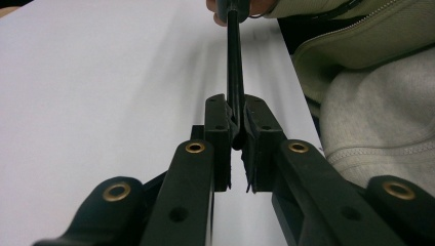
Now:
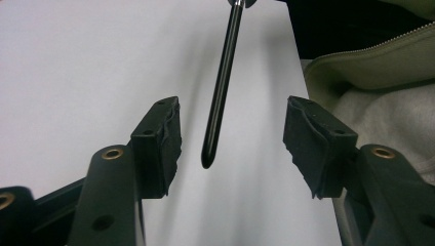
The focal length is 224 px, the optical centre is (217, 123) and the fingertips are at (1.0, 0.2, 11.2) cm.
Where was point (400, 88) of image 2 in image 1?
[390, 61]
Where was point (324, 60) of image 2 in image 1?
[310, 45]
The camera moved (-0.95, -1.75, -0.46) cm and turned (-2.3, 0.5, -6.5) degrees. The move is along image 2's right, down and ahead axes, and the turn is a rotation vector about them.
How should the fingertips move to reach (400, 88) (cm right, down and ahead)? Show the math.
In image 1: (390, 61)
Lens distortion: small
Corrected for the turn = (390, 61) rotated by (2.3, -0.5, 6.5) degrees = (395, 72)
Shift in y = 72 - 88 = -16 px
Pixels from centre = 72 - 123 = -51 px
Depth = (focal length * move down - pixels from centre * move ahead) / shift = (224 * (-1.75) - (-51) * (-0.46)) / (-16) = (-392 - 23.46) / (-16) = -415.46 / (-16) = 26.0 cm
Right of the camera ~ 21.6 cm
Down from the camera ~ -4.1 cm
From the fingertips = (right, down, depth) - fingertips = (21.6, -4.1, 26.0) - (1.0, 0.2, 11.2) = (20.6, -4.3, 14.8) cm
Between the fingers? no
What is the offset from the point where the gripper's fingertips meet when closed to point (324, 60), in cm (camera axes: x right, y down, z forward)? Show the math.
In image 1: (310, 45)
Lens distortion: small
Corrected for the turn = (310, 45) rotated by (2.3, -0.5, 6.5) degrees = (318, 46)
Shift in y = 46 - 60 = -14 px
Pixels from centre = 46 - 123 = -77 px
Depth = (focal length * move down - pixels from centre * move ahead) / shift = (224 * (-1.75) - (-77) * (-0.46)) / (-14) = (-392 - 35.42) / (-14) = -427.42 / (-14) = 30.5 cm
Right of the camera = (x - centre x) * depth / focal length = (324 - 217) * 30.5 / 224 = 14.6 cm
Down from the camera = (y - centre y) * depth / focal length = (60 - 123) * 30.5 / 224 = -8.6 cm
From the fingertips = (right, down, depth) - fingertips = (14.6, -8.6, 30.5) - (1.0, 0.2, 11.2) = (13.6, -8.8, 19.3) cm
Between the fingers? no
